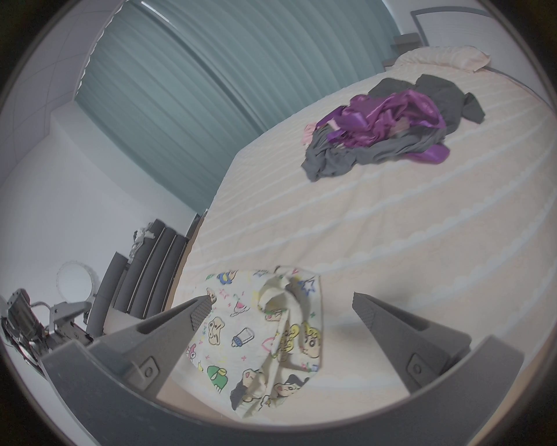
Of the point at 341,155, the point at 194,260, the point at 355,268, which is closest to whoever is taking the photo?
the point at 355,268

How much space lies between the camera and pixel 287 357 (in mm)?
151

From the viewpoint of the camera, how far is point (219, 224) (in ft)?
1.768

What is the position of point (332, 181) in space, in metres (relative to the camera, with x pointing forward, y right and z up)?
(0.314, 0.121, 0.093)

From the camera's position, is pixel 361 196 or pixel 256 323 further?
pixel 361 196

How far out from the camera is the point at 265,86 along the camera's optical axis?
1.040 m

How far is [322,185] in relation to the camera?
0.327m

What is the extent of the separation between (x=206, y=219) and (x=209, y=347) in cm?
57.7

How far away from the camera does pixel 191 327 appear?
6.6cm

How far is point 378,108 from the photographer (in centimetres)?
20.4

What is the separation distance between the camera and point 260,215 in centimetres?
40.2

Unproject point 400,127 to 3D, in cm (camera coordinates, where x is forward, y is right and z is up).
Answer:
(21.1, 23.9, 18.8)

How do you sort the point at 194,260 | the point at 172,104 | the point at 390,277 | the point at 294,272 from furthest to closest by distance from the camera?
the point at 172,104, the point at 194,260, the point at 294,272, the point at 390,277

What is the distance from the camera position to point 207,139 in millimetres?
1411

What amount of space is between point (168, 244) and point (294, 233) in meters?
1.983

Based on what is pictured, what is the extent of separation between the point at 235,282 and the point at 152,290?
1807 mm

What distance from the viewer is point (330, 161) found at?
32.1 cm

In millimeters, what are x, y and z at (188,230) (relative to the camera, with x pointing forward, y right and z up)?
(2001, -1307, -106)

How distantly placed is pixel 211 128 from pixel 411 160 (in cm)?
169.0

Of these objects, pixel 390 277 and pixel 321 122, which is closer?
pixel 390 277

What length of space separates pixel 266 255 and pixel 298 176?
9.25 inches

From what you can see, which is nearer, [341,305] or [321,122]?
[341,305]

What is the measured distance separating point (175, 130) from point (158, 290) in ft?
5.840
